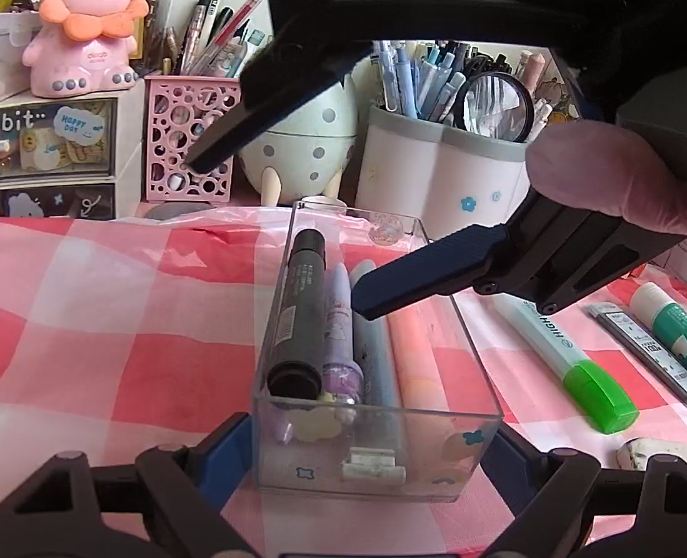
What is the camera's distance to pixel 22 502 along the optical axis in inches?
2.44

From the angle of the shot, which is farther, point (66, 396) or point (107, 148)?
point (107, 148)

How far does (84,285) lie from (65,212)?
2.45 inches

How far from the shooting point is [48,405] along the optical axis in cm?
14.5

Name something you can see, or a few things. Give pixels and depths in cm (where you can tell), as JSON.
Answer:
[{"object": "pink lattice holder", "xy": [184, 134], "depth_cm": 32.2}, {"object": "black marker", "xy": [297, 315], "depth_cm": 17.4}, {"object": "purple pen", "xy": [337, 321]}, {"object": "orange pen", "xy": [419, 358], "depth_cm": 19.3}, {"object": "green highlighter", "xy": [566, 352], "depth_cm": 22.3}, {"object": "white eraser", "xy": [638, 453], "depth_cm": 16.4}]

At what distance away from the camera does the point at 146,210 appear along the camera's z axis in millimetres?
327

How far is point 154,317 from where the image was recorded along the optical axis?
20.7 centimetres

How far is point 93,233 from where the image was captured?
22.6 cm

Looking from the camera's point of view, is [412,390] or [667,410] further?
[667,410]

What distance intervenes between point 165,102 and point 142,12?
0.295ft

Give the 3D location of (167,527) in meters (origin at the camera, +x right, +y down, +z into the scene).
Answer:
(-0.030, 0.041, 0.067)

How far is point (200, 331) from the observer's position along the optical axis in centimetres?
20.8

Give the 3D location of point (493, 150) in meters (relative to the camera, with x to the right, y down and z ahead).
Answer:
(0.102, -0.090, 0.302)

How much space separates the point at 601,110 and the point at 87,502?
0.12 m

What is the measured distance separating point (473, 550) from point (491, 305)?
0.571 feet

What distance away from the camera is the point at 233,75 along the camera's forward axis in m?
0.31

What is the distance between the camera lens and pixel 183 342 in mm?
198

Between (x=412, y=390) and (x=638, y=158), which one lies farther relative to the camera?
(x=412, y=390)
